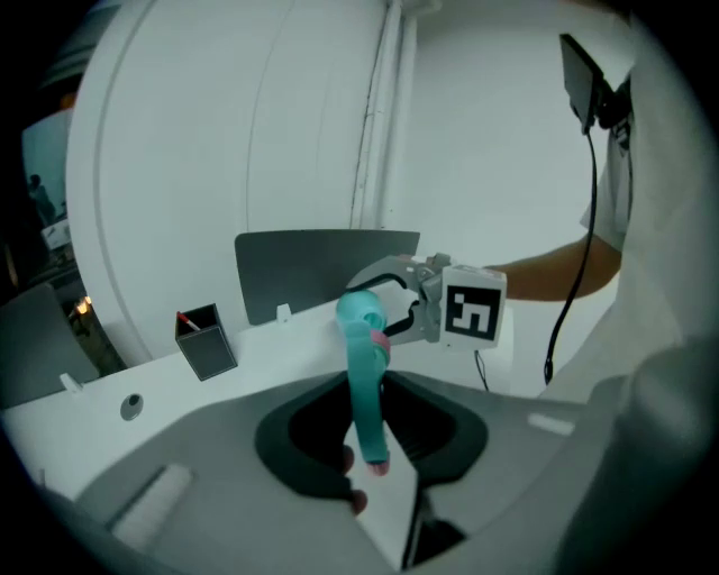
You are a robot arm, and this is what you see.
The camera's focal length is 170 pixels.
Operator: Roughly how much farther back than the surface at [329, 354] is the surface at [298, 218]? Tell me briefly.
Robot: Depth difference is 9.6 inches.
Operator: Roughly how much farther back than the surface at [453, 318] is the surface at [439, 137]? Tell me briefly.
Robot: Depth difference is 19.7 inches.
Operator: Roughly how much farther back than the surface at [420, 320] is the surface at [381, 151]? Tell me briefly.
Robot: Depth difference is 22.3 inches.
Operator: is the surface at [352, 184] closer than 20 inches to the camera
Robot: No
